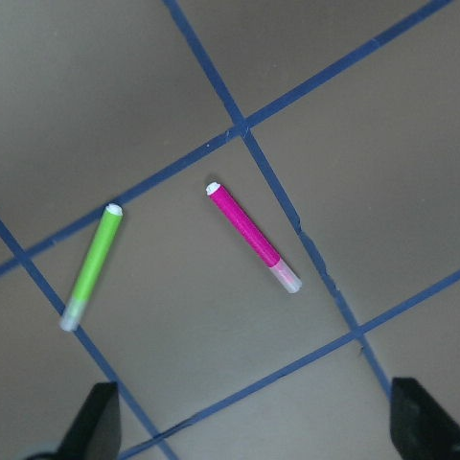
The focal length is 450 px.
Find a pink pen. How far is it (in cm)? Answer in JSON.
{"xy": [218, 194], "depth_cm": 39.9}
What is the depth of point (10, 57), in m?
0.376
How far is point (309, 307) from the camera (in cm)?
44.3
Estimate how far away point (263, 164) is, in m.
0.406
